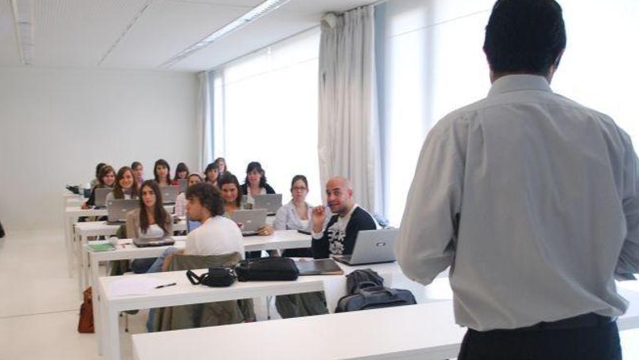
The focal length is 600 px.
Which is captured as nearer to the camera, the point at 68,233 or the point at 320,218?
the point at 320,218

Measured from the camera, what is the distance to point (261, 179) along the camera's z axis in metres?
7.10

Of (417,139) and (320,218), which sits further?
(417,139)

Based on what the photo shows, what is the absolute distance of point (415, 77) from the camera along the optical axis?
5686 mm

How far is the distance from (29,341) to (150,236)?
47.1 inches

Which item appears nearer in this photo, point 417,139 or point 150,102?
point 417,139

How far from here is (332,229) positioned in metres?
4.20

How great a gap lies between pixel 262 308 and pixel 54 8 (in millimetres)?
3616

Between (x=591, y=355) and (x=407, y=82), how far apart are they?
4709 millimetres

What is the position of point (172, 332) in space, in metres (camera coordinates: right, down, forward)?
(-0.53, 0.55, 2.15)

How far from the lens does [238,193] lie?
5810mm

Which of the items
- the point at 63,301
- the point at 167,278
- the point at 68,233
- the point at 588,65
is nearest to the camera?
the point at 167,278

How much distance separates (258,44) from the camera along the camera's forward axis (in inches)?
339

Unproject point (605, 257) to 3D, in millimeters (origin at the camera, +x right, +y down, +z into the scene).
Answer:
(597, 163, 1265)

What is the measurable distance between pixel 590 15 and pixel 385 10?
8.17 feet

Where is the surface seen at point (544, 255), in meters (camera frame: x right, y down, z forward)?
(0.45, 0.15, 1.22)

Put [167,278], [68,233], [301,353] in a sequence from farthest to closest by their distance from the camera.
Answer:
[68,233] → [167,278] → [301,353]

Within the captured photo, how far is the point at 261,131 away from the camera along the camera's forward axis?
31.2ft

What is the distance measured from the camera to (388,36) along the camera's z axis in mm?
6071

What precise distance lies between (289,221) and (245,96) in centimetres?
491

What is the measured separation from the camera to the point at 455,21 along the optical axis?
16.8 ft

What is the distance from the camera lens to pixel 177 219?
605cm

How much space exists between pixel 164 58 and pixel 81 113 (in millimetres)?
2539
